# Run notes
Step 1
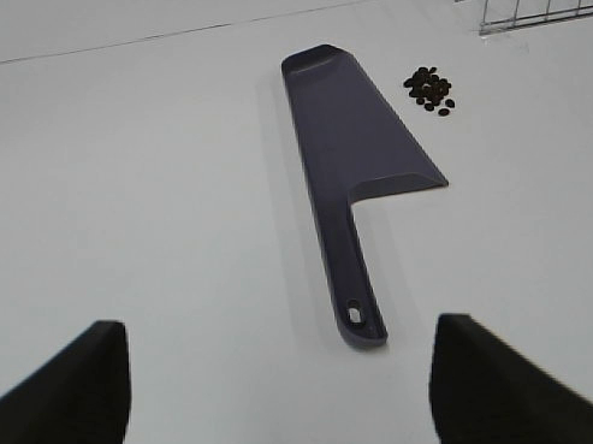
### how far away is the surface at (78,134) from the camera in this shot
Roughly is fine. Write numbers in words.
fifty-seven centimetres

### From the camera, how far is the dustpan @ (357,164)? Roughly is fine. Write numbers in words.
fifty-one centimetres

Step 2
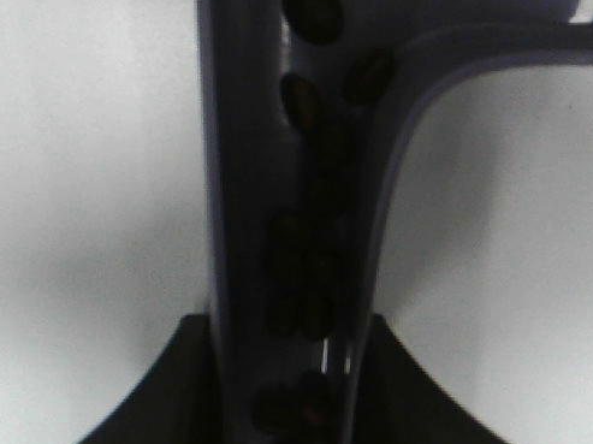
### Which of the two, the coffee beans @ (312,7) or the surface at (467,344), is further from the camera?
the surface at (467,344)

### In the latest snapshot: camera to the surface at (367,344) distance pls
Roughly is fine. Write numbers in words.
ten centimetres

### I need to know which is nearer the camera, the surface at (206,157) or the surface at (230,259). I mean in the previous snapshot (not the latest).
the surface at (230,259)

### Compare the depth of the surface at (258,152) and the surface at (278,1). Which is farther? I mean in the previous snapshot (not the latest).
the surface at (278,1)

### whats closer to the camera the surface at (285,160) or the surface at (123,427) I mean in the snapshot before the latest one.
the surface at (123,427)

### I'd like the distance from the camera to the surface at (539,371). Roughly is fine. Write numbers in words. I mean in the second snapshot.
fifteen centimetres

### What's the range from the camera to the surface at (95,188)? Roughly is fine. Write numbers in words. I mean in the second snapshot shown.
twelve centimetres

